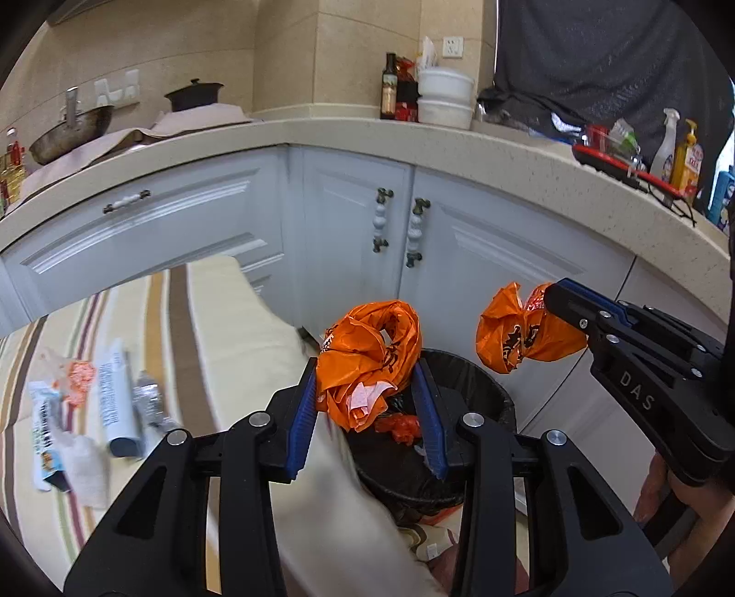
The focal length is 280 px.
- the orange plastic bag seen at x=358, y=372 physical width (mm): 36
